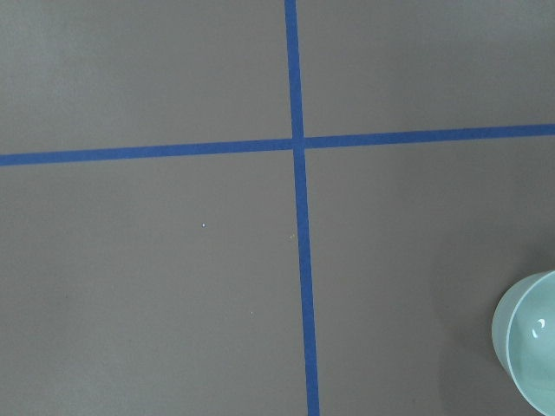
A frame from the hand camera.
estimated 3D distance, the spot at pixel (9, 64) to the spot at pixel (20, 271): 18.6 centimeters
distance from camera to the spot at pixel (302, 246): 35.0 centimeters
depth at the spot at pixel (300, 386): 34.5 centimeters
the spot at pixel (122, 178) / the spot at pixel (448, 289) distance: 29.9 centimeters
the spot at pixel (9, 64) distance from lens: 35.9 centimeters
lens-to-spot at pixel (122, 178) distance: 35.4 centimeters
